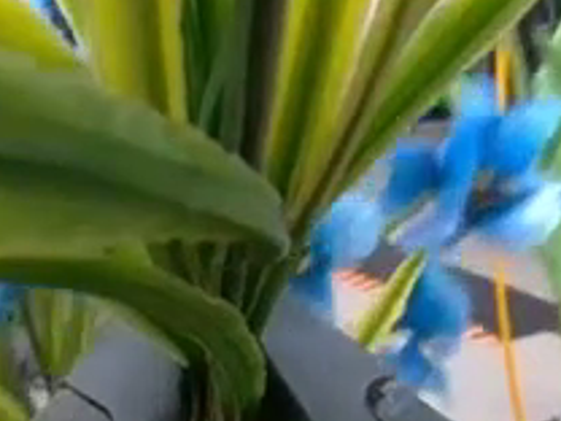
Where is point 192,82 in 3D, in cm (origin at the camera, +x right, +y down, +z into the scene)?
(-0.9, -1.3, 8.7)

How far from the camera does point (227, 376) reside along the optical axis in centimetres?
8.4

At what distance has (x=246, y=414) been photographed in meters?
0.086

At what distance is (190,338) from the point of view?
8.2 cm

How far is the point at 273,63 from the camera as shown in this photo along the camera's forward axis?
86 millimetres

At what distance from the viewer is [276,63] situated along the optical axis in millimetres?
86

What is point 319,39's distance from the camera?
0.299 ft

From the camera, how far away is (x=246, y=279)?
92mm

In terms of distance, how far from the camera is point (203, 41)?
0.283 feet

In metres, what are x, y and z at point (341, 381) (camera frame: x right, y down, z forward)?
(0.005, 0.015, 0.078)

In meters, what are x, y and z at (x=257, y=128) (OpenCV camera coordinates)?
(-0.003, -0.008, 0.089)

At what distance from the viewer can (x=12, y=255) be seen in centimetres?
6.6
